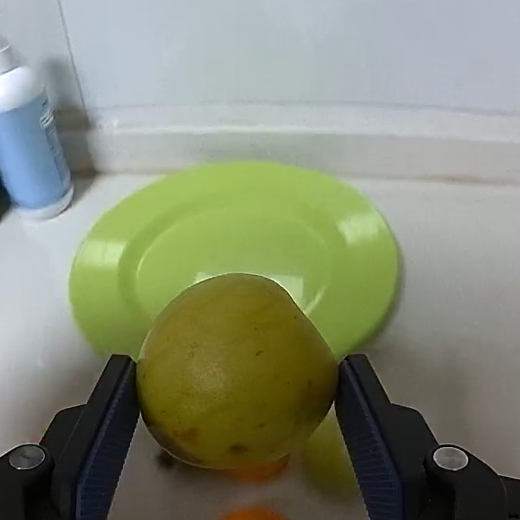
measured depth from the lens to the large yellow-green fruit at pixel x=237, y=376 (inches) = 4
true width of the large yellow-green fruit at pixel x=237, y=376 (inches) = 2
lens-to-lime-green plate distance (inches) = 14
